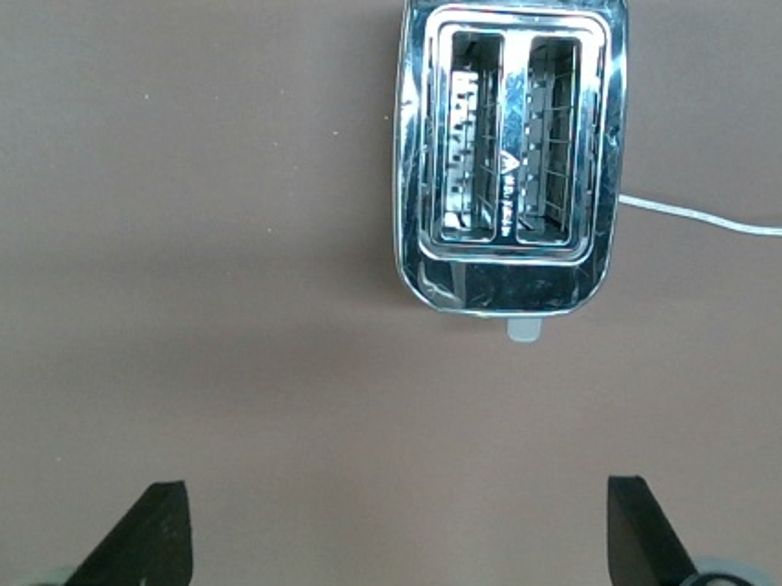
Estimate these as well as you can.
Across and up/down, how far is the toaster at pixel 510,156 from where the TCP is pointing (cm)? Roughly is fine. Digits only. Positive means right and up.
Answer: (6, 7)
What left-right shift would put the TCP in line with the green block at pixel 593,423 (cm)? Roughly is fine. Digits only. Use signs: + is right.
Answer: not in this picture
